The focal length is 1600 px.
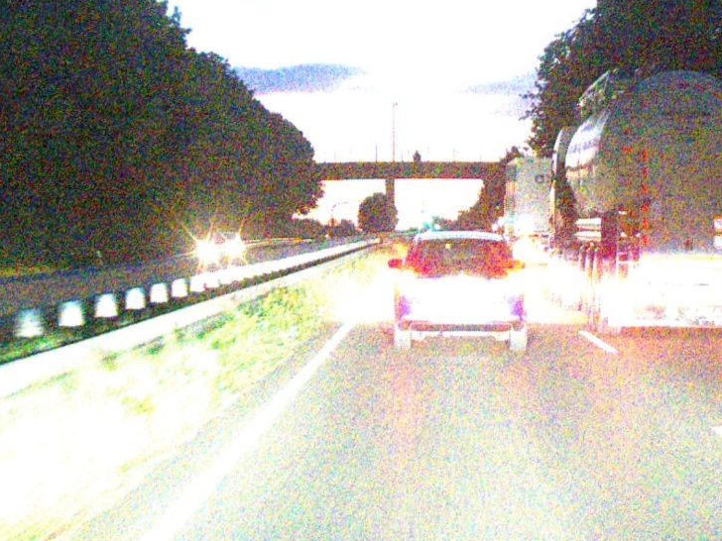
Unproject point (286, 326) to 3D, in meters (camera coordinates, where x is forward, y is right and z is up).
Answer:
(19.87, -0.92, -0.66)

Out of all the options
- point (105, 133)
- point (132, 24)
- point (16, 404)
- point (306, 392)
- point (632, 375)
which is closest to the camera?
point (16, 404)

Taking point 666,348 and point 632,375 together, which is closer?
point 632,375

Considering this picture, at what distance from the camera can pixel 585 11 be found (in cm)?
7673

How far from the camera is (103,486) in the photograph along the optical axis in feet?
29.6

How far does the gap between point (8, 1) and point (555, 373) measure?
39.3m

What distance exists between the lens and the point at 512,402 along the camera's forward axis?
45.9 ft

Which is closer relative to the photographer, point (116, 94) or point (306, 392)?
point (306, 392)

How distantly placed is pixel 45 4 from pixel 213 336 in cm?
4692

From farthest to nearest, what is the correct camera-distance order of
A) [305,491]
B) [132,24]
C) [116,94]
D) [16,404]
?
1. [116,94]
2. [132,24]
3. [305,491]
4. [16,404]

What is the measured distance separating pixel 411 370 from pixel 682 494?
317 inches

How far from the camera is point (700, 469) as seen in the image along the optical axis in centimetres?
1022

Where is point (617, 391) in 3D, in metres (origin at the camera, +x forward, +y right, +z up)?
(15.08, 2.43, -1.10)

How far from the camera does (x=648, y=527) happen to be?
8354 mm

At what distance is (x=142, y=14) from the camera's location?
59943mm

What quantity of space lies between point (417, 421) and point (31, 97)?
161ft

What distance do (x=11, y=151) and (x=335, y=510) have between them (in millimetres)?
51066

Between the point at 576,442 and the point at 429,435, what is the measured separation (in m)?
1.08

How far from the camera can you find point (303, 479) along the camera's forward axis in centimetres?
979

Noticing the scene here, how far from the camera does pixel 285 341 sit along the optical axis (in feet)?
63.5

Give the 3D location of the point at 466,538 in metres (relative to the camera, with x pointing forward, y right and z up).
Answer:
(8.05, 0.53, -1.28)

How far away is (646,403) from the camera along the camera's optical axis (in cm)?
1402

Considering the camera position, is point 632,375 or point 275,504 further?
point 632,375
